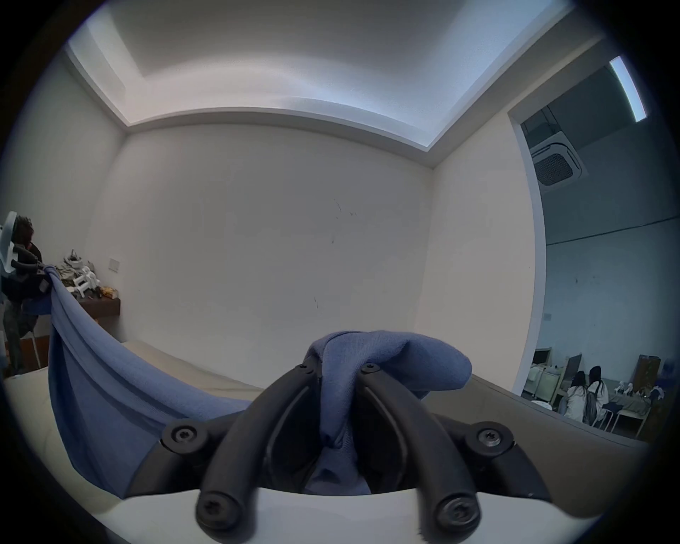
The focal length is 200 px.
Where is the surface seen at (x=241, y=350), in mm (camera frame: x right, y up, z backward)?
(-634, -496, -1124)

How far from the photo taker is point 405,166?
1383mm

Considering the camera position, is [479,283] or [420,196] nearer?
[479,283]

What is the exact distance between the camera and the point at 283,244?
3.975ft

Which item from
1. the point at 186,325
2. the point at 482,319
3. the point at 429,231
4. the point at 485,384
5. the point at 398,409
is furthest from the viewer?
the point at 429,231

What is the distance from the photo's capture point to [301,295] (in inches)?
47.53

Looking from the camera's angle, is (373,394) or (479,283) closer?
(373,394)

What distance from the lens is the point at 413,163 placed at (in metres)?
1.396

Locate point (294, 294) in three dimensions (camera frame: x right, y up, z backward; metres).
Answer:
(-0.279, -0.132, -1.201)

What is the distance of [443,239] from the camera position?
46.45 inches

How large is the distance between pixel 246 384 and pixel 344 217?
4.218ft

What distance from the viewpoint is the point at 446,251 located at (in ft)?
3.717

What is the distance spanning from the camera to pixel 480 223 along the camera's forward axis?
0.864 metres

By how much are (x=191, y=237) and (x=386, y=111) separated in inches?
70.75

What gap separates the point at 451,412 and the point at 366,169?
155.0 cm

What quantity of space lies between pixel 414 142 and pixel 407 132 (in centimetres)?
16.6

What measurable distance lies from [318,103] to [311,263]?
1291 millimetres

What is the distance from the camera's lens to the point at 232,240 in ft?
3.815

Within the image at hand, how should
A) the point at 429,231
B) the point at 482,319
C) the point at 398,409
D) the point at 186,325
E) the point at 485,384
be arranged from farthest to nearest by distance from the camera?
the point at 429,231, the point at 186,325, the point at 482,319, the point at 485,384, the point at 398,409

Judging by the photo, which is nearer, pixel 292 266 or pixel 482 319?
pixel 482 319

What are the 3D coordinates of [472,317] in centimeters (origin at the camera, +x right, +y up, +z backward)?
(63.2, -21.4, -80.8)

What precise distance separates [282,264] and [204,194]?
0.791 metres

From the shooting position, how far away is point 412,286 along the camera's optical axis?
4.318ft
